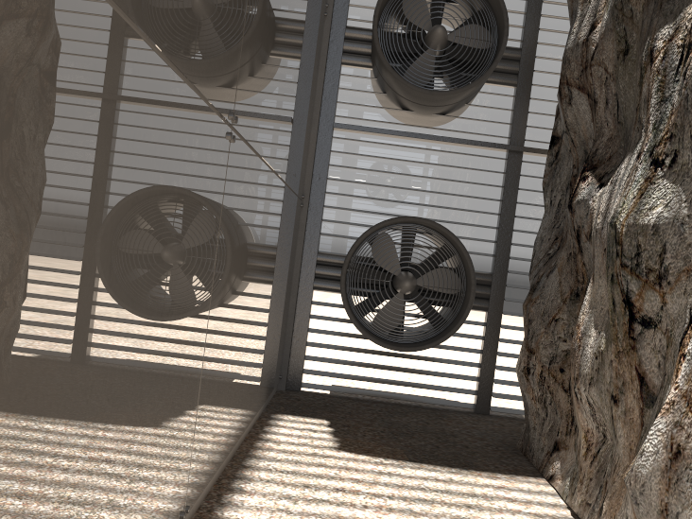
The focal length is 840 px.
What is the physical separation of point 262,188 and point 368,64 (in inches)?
195

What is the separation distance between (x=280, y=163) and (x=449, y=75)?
394 cm

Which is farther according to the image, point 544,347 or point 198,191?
point 544,347

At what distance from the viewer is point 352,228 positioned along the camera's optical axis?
37.3ft

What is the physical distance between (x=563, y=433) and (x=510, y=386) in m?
3.46

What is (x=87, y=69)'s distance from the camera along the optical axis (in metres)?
2.51

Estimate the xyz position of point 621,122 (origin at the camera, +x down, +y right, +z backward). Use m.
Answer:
(-1.19, 2.39, -7.26)

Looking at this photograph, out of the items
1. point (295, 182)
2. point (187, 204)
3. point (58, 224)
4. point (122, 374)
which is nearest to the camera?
point (58, 224)

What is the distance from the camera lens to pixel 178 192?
3.88 m

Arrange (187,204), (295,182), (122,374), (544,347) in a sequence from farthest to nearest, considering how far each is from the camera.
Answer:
(295,182) → (544,347) → (187,204) → (122,374)

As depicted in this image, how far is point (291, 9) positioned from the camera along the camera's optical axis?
7325mm

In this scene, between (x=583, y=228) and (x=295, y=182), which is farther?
(x=295, y=182)

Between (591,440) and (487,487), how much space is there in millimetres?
1050

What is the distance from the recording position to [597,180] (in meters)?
7.40

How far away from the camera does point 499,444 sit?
926 cm

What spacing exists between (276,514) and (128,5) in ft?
13.1

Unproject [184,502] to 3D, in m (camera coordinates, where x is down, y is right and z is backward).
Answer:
(1.46, -0.97, -5.04)

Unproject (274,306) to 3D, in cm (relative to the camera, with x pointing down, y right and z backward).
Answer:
(51, -77, -909)

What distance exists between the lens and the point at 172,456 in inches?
177

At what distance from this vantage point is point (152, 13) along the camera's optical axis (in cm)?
312

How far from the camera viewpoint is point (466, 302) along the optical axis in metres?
10.0

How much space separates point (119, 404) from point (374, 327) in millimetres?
7035

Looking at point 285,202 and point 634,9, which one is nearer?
point 634,9
